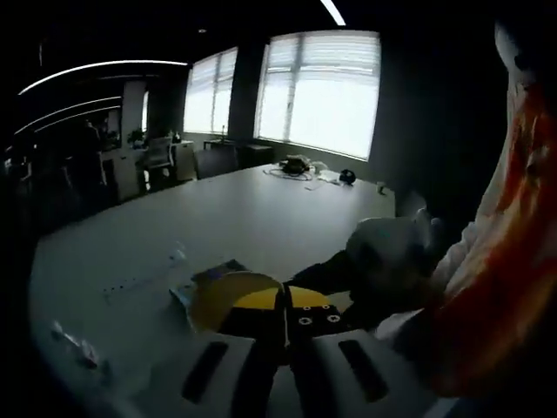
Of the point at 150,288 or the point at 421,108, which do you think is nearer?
the point at 150,288

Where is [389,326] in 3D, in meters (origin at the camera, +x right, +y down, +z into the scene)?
(0.268, 0.303, 0.337)

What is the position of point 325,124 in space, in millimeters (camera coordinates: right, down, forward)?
(525, -1043, 2145)

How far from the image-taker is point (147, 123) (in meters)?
4.134

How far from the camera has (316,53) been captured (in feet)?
5.970

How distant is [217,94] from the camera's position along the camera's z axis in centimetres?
295.6

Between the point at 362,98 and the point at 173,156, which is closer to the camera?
the point at 362,98

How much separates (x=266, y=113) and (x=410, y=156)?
209.9cm

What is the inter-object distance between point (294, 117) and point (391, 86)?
1.368 metres

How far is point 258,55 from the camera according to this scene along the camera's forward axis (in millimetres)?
2203

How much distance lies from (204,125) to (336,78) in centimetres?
278.3

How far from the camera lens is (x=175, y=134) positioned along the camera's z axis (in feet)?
9.783

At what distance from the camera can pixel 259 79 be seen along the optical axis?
235.6cm

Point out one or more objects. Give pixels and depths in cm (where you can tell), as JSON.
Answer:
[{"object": "bottle", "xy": [77, 347]}, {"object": "white power strip", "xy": [139, 279], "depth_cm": 37.1}]

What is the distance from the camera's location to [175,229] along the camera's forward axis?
0.616 meters

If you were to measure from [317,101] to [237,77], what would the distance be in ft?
5.214

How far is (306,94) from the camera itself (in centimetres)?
212.8

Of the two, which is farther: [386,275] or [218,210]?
[218,210]
